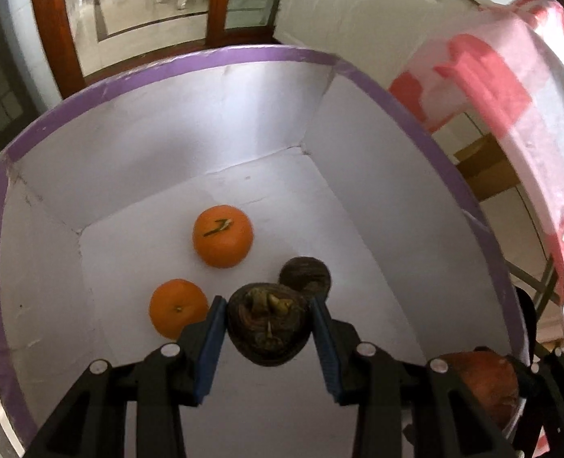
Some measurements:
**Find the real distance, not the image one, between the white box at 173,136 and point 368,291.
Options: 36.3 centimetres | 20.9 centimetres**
20.9 centimetres

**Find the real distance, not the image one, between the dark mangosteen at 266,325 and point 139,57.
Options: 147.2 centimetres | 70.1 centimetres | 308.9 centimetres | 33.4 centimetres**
147.2 centimetres

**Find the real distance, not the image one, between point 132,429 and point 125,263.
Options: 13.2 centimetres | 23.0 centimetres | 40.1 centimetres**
13.2 centimetres

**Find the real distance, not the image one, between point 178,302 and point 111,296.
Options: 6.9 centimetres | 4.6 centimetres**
6.9 centimetres

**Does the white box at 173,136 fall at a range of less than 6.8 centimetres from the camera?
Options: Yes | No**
No

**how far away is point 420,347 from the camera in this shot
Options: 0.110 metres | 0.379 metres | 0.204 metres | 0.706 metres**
0.204 metres

